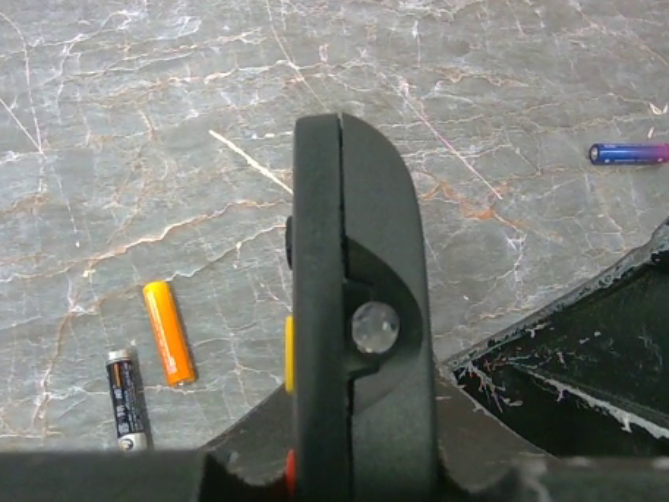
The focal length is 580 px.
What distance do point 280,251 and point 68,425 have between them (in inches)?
4.23

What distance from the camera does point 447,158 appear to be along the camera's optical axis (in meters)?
0.28

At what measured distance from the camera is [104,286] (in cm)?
24.6

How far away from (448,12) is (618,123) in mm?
114

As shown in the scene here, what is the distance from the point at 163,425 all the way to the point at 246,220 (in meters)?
0.09

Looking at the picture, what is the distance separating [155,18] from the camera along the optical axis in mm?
310

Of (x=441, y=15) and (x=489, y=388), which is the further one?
(x=441, y=15)

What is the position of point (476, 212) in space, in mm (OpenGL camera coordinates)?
(69, 18, -273)

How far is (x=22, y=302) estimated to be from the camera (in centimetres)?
24.1

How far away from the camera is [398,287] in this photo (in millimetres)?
80

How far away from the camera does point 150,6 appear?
31.3 centimetres

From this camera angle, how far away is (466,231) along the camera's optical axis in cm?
26.8

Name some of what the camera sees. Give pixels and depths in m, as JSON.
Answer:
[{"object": "remote control", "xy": [353, 366], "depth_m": 0.077}, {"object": "small purple-blue battery", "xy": [631, 151], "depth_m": 0.287}]

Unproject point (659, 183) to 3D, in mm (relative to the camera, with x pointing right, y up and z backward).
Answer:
(171, 36, -289)

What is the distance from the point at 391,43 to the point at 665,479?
30.6 cm

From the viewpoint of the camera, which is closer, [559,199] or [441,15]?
[559,199]

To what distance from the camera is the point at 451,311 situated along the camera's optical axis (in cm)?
25.1

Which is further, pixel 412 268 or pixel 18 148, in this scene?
pixel 18 148
